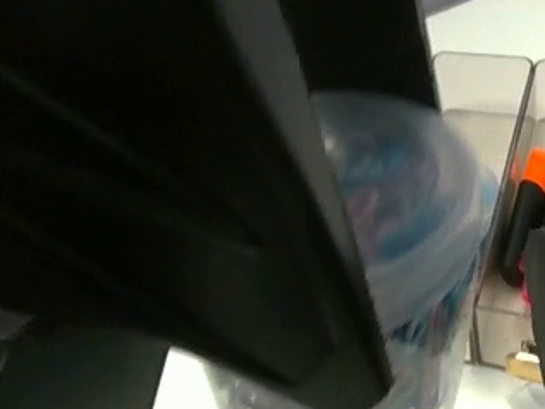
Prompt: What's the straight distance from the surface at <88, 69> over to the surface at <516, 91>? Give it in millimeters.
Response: 488 millimeters.

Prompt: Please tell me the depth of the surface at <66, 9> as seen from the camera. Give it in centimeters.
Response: 6.6 centimeters.

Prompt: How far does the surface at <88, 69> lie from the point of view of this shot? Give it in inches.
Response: 2.8 inches.

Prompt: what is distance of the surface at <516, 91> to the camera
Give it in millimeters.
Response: 504 millimeters.

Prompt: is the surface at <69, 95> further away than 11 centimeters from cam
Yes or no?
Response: No.

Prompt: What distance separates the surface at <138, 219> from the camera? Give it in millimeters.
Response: 80 millimeters.

